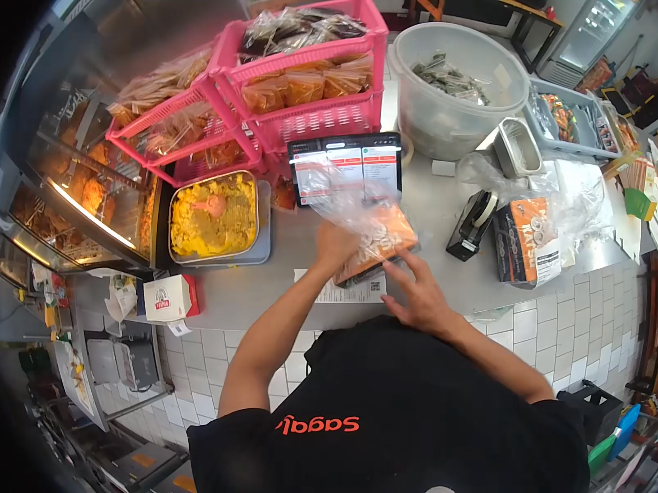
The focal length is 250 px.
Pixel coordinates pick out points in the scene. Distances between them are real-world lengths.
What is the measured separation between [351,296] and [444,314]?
0.797 ft

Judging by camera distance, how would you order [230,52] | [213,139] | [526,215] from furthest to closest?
[213,139] → [526,215] → [230,52]

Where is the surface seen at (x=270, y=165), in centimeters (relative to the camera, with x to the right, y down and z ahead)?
(-16.0, -21.2, 64.1)

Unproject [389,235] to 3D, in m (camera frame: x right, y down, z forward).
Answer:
(0.110, -0.020, 0.451)

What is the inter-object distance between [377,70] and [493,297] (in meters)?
0.597

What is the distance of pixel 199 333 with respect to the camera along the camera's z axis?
5.076 ft

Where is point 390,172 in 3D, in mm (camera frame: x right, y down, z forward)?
(135, -168, 541)

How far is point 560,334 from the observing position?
1.106 m

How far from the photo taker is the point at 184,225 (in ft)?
1.970

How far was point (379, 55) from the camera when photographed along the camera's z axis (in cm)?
32.8

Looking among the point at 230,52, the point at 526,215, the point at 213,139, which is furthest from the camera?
the point at 213,139

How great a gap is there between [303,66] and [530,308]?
5.547 feet

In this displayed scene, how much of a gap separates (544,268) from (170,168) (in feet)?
3.436

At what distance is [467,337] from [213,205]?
2.056 ft

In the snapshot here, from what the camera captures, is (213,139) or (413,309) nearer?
(413,309)

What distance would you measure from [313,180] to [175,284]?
0.475m

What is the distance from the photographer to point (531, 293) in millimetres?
491

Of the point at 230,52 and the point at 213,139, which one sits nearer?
the point at 230,52

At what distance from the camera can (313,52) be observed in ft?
1.043

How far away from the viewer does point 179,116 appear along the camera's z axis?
48.7 centimetres

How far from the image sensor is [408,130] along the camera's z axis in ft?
1.833

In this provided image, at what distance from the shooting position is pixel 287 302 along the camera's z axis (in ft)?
1.294
